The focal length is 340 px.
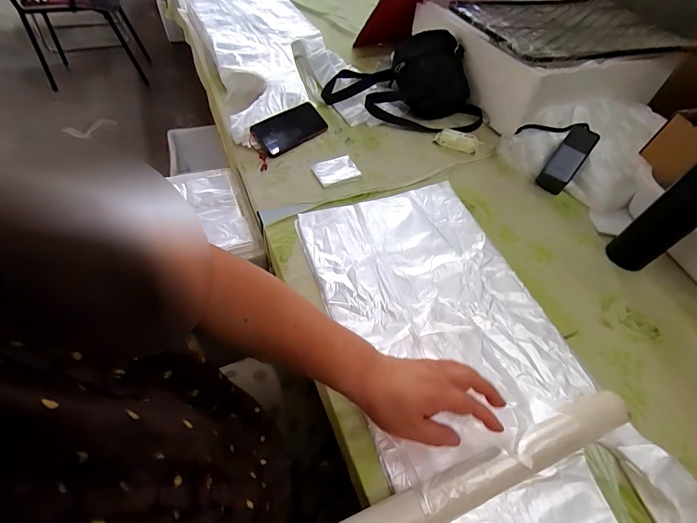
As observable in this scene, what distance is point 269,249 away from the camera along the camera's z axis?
56.3cm

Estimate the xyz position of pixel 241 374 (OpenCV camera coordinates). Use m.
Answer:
(-0.167, 0.177, 0.521)

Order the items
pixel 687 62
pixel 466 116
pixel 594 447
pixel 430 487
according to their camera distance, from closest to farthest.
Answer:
pixel 430 487, pixel 594 447, pixel 466 116, pixel 687 62

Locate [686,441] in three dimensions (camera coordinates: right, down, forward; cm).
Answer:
(41.1, 21.9, 40.6)

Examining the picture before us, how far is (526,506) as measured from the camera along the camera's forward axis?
1.158 ft

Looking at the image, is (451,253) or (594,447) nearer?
(594,447)

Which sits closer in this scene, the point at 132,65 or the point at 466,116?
the point at 466,116

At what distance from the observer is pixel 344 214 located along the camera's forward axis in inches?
23.62

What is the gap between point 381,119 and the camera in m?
0.802

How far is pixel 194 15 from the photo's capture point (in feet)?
3.558

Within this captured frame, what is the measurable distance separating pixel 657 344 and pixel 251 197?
0.699m

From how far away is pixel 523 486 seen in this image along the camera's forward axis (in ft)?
1.194

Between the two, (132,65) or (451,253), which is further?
(132,65)

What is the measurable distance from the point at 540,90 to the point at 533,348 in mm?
527

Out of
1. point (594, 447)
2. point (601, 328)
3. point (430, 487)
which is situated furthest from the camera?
point (601, 328)

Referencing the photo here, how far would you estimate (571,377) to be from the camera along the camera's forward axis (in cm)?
44.3

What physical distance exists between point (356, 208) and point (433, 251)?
16.0cm

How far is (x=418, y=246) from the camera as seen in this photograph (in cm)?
56.5

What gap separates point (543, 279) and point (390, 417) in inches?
14.97

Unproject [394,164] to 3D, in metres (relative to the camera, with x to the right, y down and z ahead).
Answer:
(0.097, -0.205, 0.710)

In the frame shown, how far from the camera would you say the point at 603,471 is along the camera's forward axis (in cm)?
38.3

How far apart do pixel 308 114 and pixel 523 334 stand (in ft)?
2.066

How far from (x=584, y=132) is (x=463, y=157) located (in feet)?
0.739
